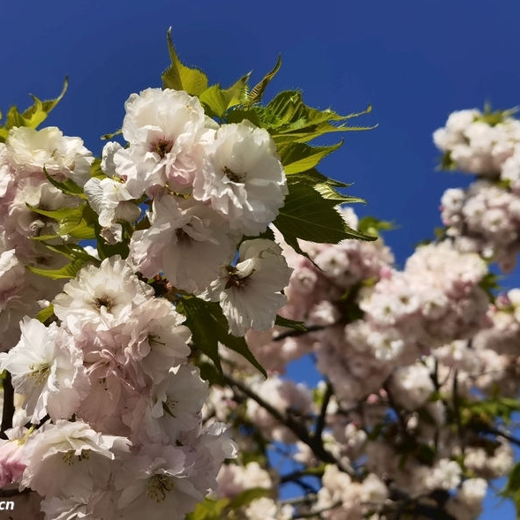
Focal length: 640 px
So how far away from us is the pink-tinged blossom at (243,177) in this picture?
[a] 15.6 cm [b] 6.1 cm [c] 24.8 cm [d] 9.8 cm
[c] 24.8 cm
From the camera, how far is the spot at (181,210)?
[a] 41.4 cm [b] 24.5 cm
[b] 24.5 cm
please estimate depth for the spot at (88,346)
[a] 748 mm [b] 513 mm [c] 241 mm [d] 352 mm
[c] 241 mm
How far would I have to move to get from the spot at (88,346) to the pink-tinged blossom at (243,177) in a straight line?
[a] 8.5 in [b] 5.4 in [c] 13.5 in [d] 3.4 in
[d] 3.4 in
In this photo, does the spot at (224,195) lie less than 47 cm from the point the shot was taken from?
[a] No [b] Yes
[b] Yes
